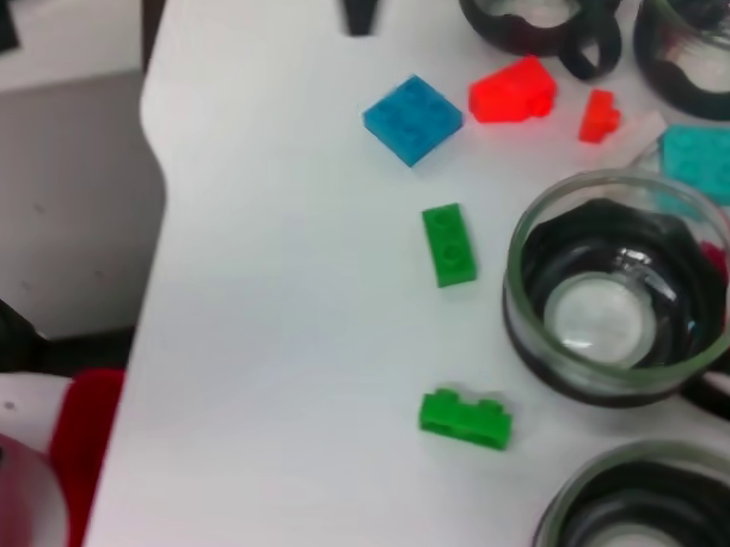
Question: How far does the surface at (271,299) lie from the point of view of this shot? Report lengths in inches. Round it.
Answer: Roughly 12 in from the viewpoint.

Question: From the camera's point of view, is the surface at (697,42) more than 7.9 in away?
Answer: Yes.

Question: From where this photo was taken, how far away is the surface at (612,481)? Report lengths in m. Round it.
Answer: About 0.22 m from the camera.

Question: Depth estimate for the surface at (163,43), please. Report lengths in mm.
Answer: It's 368 mm away.

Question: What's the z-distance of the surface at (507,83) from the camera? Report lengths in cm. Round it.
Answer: Looks like 31 cm.

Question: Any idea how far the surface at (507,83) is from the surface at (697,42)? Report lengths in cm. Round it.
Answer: 7 cm or so.

